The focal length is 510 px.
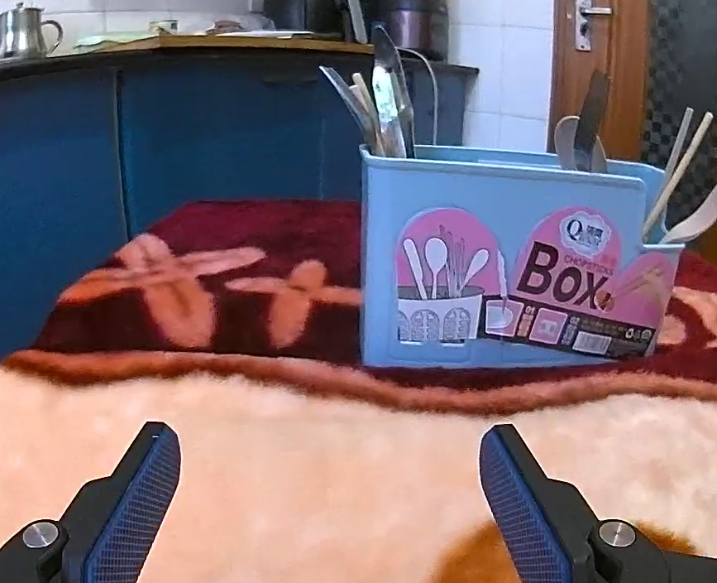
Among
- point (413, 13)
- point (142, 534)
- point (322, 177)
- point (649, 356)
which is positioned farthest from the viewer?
point (413, 13)

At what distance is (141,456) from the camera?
0.310ft

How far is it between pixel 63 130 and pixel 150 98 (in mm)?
151

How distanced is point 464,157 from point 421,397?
0.14 m

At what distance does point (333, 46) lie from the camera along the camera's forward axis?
3.055ft

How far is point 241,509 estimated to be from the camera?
6.70 inches

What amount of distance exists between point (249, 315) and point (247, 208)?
243mm

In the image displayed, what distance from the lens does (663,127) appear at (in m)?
1.23

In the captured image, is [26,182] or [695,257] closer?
[695,257]

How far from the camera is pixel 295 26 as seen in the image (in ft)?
3.86

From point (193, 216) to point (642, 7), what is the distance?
53.75 inches

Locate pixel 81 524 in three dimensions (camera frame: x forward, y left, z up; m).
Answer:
(0.072, 0.047, -0.040)

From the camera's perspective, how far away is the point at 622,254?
246 mm

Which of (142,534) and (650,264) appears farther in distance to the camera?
(650,264)

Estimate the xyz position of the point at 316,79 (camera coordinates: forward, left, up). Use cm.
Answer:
(96.7, 8.2, 42.6)

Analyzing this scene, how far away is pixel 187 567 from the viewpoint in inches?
5.66

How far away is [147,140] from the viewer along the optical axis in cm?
69.6

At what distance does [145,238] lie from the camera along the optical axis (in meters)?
0.42

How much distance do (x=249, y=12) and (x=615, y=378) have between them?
4.885ft

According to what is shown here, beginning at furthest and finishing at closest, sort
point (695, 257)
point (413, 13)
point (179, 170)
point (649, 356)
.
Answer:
point (413, 13) > point (179, 170) > point (695, 257) > point (649, 356)

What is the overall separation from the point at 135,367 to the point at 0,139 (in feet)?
1.56

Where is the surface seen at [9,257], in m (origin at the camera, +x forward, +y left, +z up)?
(0.556, 0.455, 0.046)
